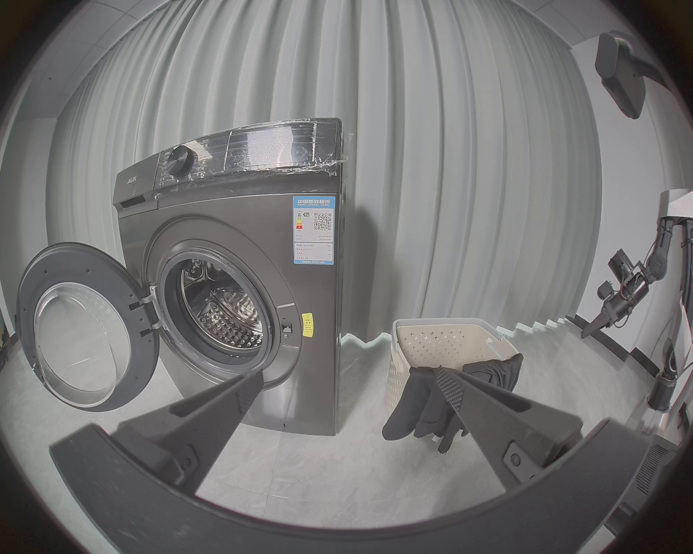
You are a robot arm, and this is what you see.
Estimate the camera's range to the point at 421,220. (Unit: centimeters) I'd estimate 81.6 cm.
Would you say the steel drum @ 216,305 sits under 40 cm away from the camera? Reply YES or NO. NO
closer one? the point at 345,420 / the point at 270,265 The point at 270,265, it seems.
From the point at 345,420, how far is the steel drum @ 216,305? (Unit: centimeters) Just about 67.1 cm.
Distance, the point at 421,220 to the point at 270,265? (Unit: centimeters) Roughly 73.6 cm in a straight line.
Tell me the distance from the viewpoint to the point at 263,428. (Unit: centimeters) Approximately 51.3 cm.
Depth to the point at 186,355, please. (Unit: centimeters) Close to 41.8 cm.
